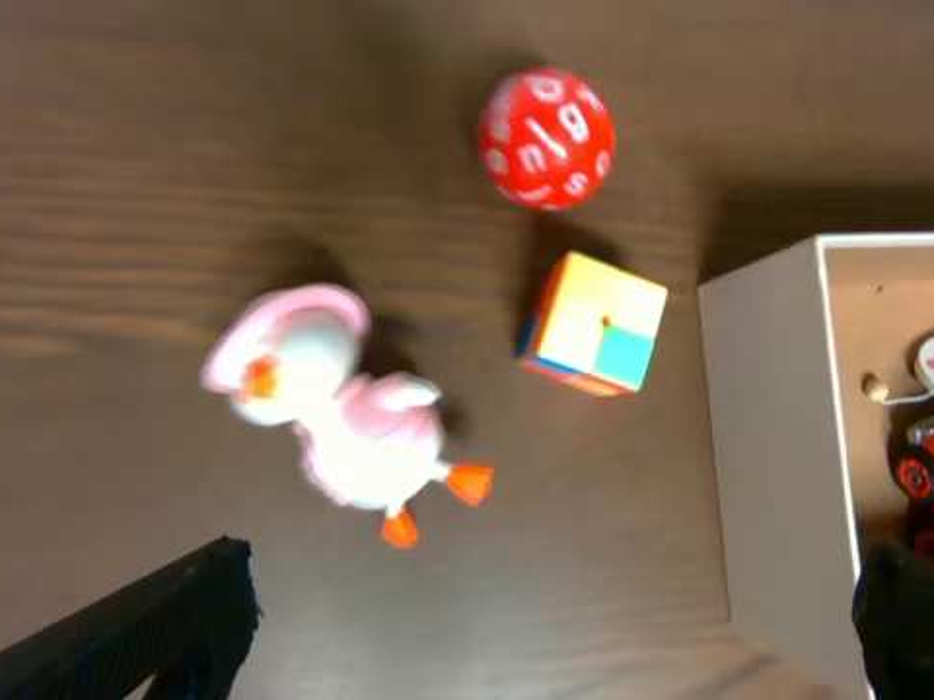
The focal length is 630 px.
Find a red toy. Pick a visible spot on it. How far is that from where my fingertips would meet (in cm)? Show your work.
Where the fingertips would meet: at (540, 575), depth: about 9.5 cm
Red toy: at (547, 129), depth: about 26.7 cm
Forward = object depth - fingertip depth = 26.7 - 9.5 = 17.2 cm
Right of the fingertips: about 0.1 cm
Down from the fingertips: about -12.8 cm
Distance = sqrt(forward^2 + right^2 + down^2) = sqrt(17.2^2 + 0.1^2 + (-12.8)^2) = 21.4 cm
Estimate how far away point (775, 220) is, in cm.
36.4
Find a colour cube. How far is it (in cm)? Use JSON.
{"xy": [590, 333], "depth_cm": 27.5}
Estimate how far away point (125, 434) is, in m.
0.270
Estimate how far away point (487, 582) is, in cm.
30.3
